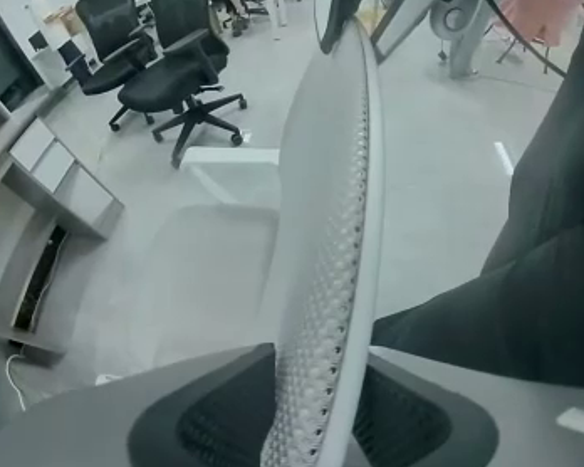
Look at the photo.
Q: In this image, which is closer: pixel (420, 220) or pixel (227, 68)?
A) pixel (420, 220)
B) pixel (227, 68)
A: A
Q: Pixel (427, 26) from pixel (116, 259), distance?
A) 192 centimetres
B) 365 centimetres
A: B
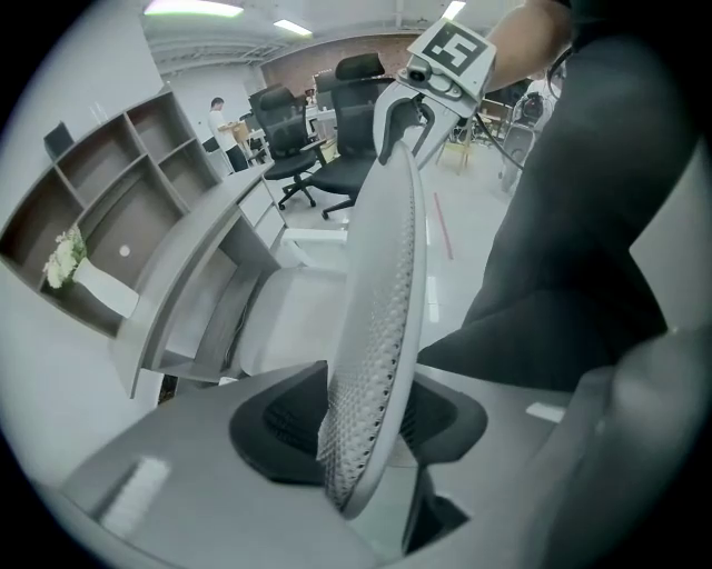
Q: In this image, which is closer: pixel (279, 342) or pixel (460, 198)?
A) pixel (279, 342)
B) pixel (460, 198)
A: A
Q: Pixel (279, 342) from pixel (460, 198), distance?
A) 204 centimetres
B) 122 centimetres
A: A
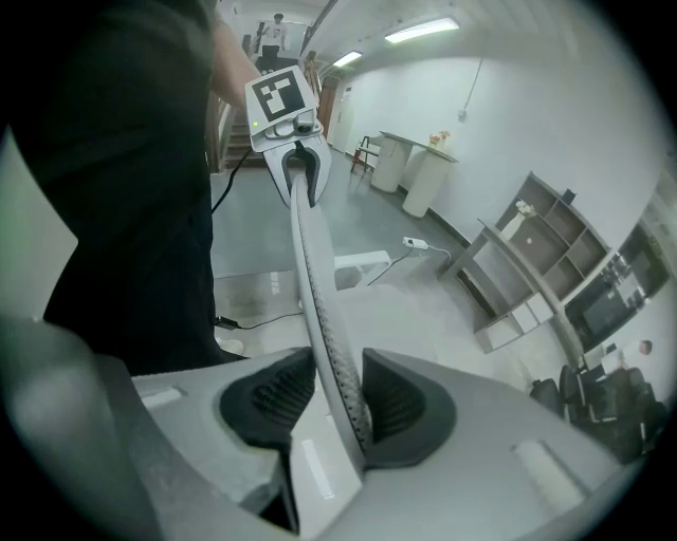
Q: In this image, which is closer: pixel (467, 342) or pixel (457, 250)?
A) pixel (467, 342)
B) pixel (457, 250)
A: A
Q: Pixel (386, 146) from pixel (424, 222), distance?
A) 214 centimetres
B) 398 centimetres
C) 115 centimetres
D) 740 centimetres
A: C
